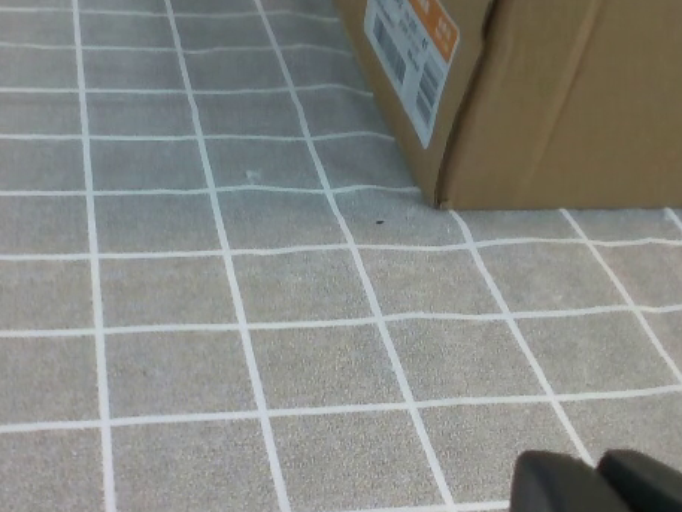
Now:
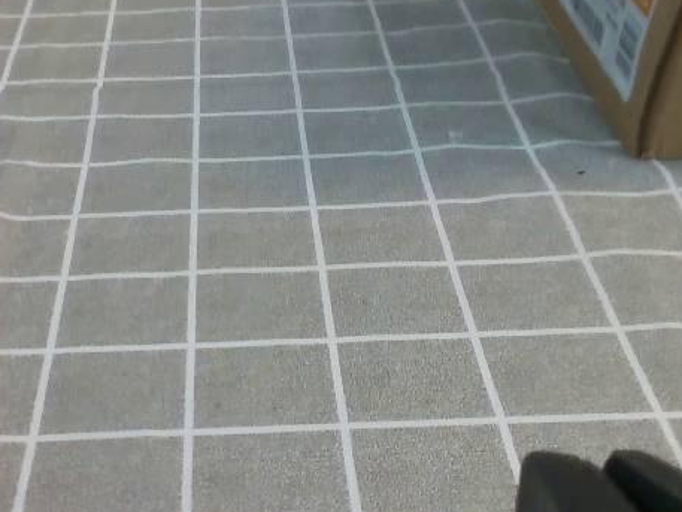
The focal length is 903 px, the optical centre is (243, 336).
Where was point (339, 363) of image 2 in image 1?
[112, 452]
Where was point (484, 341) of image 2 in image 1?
[273, 421]
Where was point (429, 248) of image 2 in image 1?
[219, 308]
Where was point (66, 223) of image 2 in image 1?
out of view
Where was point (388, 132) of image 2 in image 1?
[182, 167]
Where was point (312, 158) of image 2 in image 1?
[97, 196]
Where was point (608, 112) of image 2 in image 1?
[408, 156]
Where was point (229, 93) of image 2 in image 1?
[5, 111]
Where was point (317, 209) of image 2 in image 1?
[98, 258]
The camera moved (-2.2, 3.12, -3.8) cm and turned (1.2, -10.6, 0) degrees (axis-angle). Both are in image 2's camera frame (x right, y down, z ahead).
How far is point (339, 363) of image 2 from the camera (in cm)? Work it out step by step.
Same point in image 1: (112, 452)
Lens distortion: small
Without the rotation = (112, 452) rotated by (-1.2, 10.6, 0) degrees = (280, 470)
Shift in y = 470 - 363 = 107 px
Pixels from centre = 470 - 336 = 134 px
Depth = (focal length · move down - pixels from centre · move ahead) / shift = (903 · 3.12 - 134 · (-3.8)) / 107 = (2817.36 - (-509.2)) / 107 = 3326.56 / 107 = 31.1 cm
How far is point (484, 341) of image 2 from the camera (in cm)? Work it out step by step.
Same point in image 1: (273, 421)
Lens distortion: small
Without the rotation = (273, 421) rotated by (-1.2, 10.6, 0) degrees = (444, 442)
Shift in y = 442 - 341 = 101 px
Pixels from centre = 442 - 336 = 106 px
Depth = (focal length · move down - pixels from centre · move ahead) / shift = (903 · 3.12 - 106 · (-3.8)) / 101 = (2817.36 - (-402.8)) / 101 = 3220.16 / 101 = 31.9 cm
